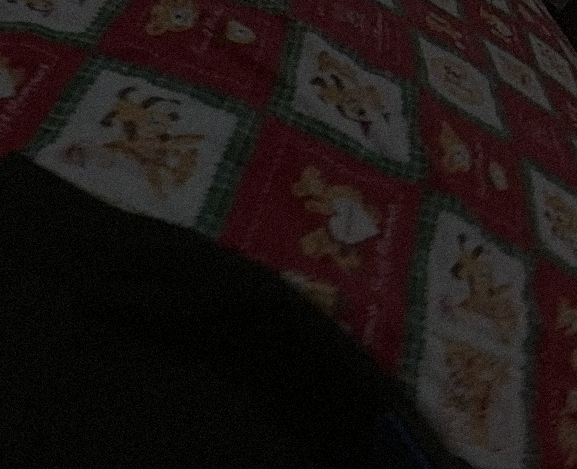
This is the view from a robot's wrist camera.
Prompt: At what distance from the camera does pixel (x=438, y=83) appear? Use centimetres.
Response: 32.3 cm

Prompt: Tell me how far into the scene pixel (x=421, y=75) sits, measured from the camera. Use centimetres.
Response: 31.7 cm

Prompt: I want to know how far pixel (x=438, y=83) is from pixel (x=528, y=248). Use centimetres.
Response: 13.6 cm

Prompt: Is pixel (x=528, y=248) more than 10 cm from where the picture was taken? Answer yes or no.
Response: yes

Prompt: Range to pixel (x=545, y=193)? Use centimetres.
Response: 31.4 cm

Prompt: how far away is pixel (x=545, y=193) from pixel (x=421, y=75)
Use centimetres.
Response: 12.9 cm

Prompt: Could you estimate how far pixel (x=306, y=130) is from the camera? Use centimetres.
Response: 23.9 cm

